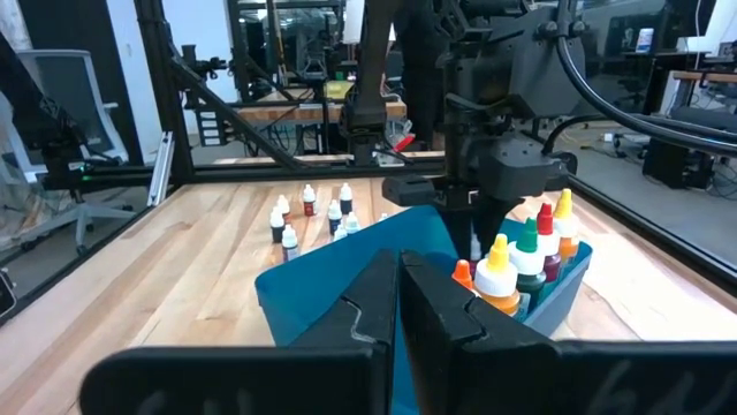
[request] In this picture, how far from the camera is point <696, 314>? Answer in a sentence.
[reply] Its depth is about 343mm.
[request] In this picture, how far from the camera is point <16, 288>? Answer in a sentence.
[reply] Its depth is about 397mm.
[request] In this picture, how far from the camera is point <675, 221>? Answer in a sentence.
[reply] Its depth is about 2523mm.
